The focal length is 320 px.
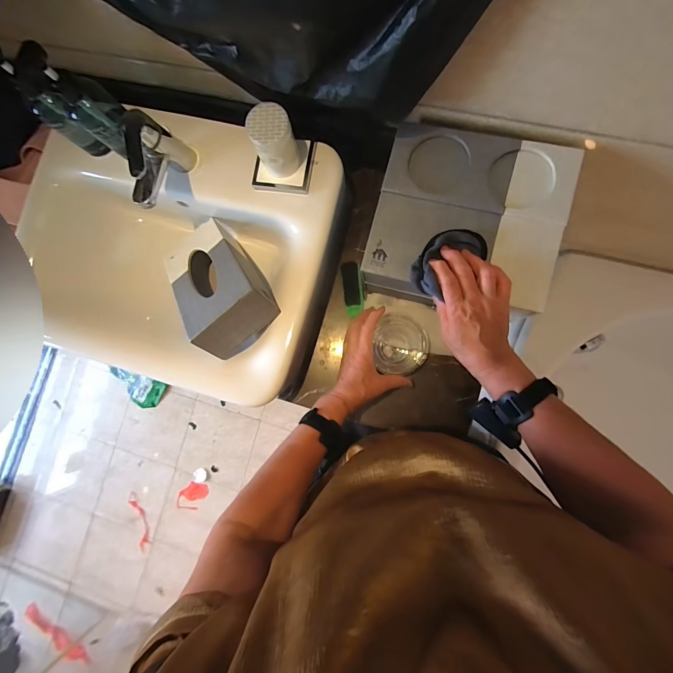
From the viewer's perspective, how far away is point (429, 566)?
19.8 centimetres

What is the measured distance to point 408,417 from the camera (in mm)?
563

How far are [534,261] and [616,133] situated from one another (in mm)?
177

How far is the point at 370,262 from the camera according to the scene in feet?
1.52

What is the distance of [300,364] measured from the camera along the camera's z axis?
23.71 inches

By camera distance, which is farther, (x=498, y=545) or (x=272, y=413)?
(x=272, y=413)

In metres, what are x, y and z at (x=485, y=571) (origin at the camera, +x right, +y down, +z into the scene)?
(0.088, 0.139, 0.191)

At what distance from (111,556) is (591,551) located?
1.69 meters

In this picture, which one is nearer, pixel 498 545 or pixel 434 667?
pixel 434 667

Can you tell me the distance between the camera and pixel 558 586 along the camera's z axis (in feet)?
0.58

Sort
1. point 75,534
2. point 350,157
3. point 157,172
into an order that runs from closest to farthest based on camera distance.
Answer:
point 157,172
point 350,157
point 75,534

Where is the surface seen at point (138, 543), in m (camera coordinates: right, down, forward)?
(-0.800, 0.837, 1.305)

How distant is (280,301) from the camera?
1.722 feet

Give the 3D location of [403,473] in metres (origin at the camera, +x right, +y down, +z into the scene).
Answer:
(0.064, 0.132, 0.310)

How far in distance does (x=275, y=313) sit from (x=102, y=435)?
4.603 ft

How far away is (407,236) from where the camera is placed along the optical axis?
45.8 cm

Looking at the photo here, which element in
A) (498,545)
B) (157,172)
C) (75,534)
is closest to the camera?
(498,545)

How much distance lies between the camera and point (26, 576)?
131.9cm

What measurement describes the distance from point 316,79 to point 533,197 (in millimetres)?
318

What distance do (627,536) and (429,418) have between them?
29.3 cm

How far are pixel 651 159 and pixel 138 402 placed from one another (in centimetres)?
168.8

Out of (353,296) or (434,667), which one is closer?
(434,667)

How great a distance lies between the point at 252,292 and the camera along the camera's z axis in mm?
459
